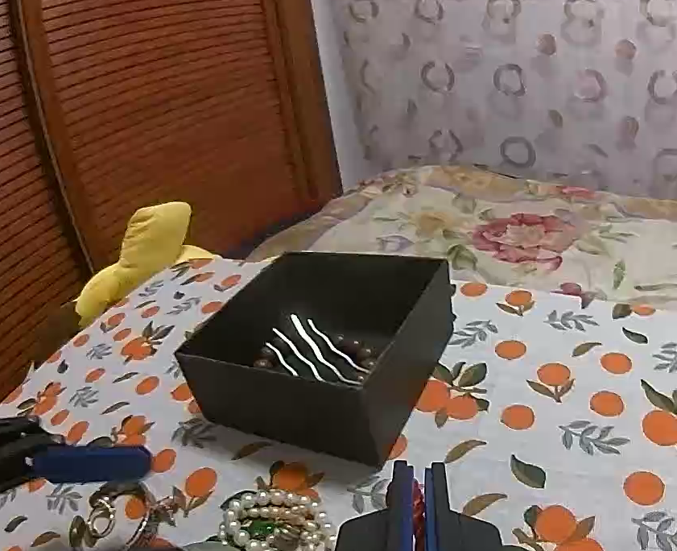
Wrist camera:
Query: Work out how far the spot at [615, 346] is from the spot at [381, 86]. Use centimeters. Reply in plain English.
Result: The distance of the spot at [615, 346] from the spot at [381, 86] is about 218.0 centimeters.
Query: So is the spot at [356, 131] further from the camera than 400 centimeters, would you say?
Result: no
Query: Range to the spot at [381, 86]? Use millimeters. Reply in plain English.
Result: From the lens, the spot at [381, 86] is about 2247 millimeters away.
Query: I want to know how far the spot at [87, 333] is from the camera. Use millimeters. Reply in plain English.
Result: Relative to the camera, the spot at [87, 333] sits at a depth of 475 millimeters.
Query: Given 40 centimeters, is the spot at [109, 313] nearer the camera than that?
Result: no
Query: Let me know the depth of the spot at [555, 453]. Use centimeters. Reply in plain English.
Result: The z-distance from the camera to the spot at [555, 453] is 22.3 centimeters.
